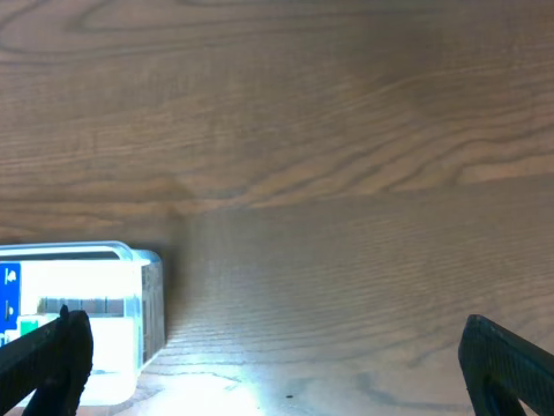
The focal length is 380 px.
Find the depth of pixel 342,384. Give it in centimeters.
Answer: 37.8cm
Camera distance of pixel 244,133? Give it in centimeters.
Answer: 41.1cm
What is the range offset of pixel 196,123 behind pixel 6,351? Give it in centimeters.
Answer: 34.8cm
